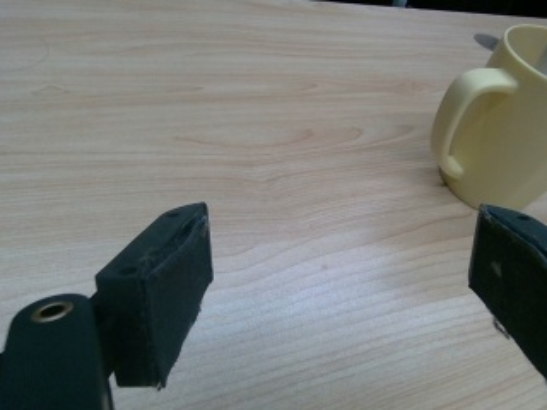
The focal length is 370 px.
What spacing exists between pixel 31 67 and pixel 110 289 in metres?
0.288

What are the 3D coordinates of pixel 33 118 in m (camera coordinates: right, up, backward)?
(-0.154, 0.056, -0.253)

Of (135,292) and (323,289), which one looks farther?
(323,289)

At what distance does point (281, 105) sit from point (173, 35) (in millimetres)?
128

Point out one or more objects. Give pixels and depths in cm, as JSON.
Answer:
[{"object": "mug", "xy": [534, 128], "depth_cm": 19.3}]

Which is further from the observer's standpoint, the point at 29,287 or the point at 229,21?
the point at 229,21

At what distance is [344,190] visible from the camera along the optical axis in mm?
248

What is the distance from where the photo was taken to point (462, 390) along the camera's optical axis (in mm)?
173

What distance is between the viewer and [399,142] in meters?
0.290

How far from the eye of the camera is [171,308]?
76 mm

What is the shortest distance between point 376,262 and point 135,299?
0.563ft

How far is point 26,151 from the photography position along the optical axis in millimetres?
235

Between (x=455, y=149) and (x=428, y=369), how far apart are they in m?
0.145

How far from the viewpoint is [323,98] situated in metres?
0.314

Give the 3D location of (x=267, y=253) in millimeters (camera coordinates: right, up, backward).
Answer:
(-3, -27, -210)

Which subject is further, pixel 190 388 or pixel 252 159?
pixel 252 159

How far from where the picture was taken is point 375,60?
0.369 m

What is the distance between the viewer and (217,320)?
7.21 inches
